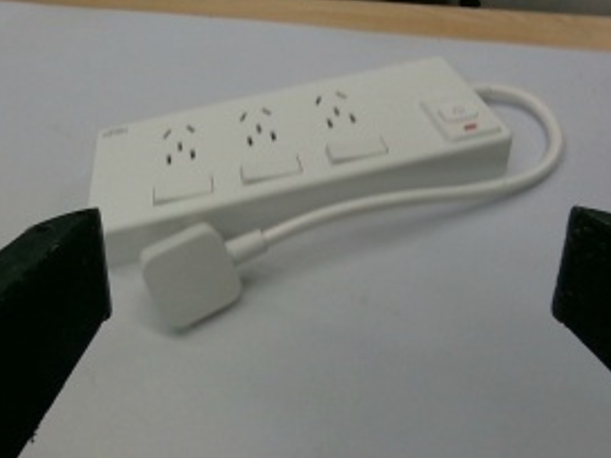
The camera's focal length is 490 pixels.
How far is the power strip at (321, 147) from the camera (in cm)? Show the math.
Physical size ≈ 20.9 cm
Edges: (90, 201), (488, 109)
Size in pixels = √((488 - 90)² + (201 - 109)²) = 408 px
Distance = focal length × physical size / size in pixels = 490 × 20.9 / 408 = 25.1 cm
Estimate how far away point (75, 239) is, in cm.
8.0
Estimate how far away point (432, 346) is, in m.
0.19
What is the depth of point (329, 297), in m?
0.21
